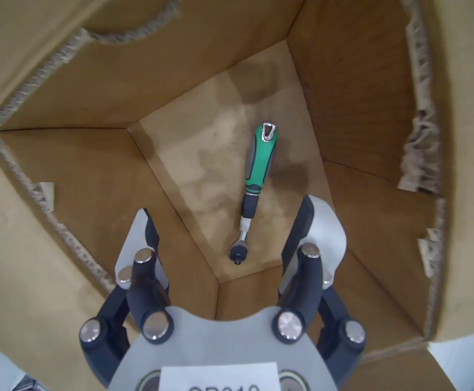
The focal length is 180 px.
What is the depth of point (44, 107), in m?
0.104
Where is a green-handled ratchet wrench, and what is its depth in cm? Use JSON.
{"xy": [259, 158], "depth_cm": 21.6}
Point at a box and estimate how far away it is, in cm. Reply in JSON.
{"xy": [145, 117], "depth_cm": 22.5}
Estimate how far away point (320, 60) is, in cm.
14.4
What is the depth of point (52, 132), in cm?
13.4
